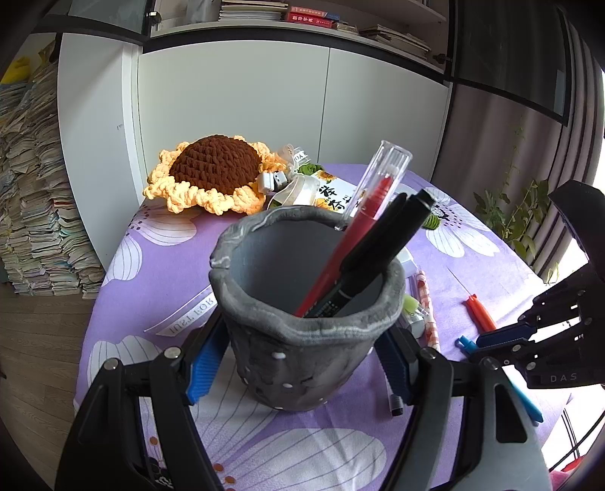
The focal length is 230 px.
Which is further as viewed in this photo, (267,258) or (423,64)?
(423,64)

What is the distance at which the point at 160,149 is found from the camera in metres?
0.51

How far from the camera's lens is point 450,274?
9.07 inches

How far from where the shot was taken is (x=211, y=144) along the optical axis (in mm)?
263

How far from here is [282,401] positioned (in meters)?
0.10

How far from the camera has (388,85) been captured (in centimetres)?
57.8

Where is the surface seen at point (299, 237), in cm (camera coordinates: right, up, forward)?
(-0.2, 0.5, 11.2)

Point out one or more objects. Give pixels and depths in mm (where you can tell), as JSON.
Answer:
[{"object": "red pen", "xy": [363, 219], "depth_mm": 89}, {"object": "grey felt pen holder", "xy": [302, 301]}, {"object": "black marker", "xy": [381, 256], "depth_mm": 78}]

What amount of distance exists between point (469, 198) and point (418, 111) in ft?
1.28

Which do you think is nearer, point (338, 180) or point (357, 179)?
point (338, 180)

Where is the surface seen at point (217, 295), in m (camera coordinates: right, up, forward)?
(-0.026, -0.015, 0.066)

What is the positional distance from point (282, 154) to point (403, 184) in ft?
0.88

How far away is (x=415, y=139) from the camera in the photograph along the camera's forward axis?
2.413 feet

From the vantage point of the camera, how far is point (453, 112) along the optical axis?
27.67 inches

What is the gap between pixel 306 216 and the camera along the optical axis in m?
0.11

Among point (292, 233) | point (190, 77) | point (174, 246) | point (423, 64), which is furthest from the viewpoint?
point (423, 64)

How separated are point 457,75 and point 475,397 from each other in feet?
3.38

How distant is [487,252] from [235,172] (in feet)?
1.26
